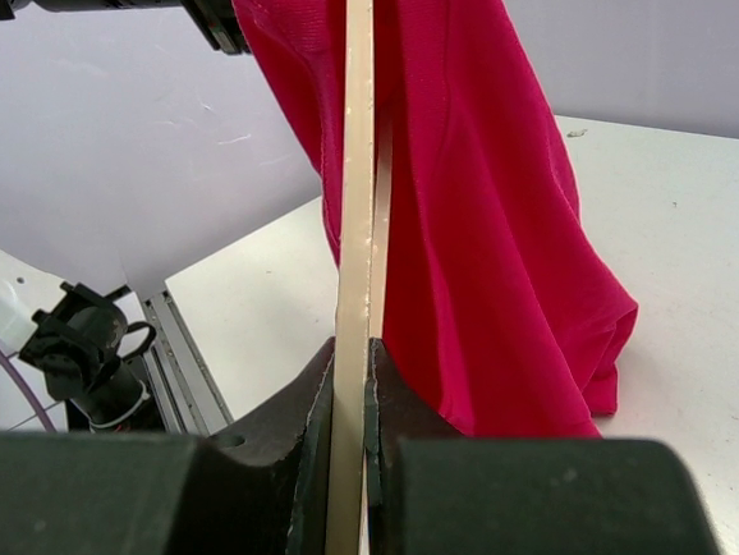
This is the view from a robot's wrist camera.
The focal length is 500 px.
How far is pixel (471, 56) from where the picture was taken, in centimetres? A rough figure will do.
19 cm or so.

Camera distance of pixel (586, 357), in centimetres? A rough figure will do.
Maybe 32 cm.

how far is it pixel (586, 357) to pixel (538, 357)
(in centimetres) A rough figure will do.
Close to 9 cm.

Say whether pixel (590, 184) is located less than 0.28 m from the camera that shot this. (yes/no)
No.

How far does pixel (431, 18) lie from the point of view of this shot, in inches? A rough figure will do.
Approximately 7 in.

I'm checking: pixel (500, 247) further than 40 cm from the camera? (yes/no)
No.

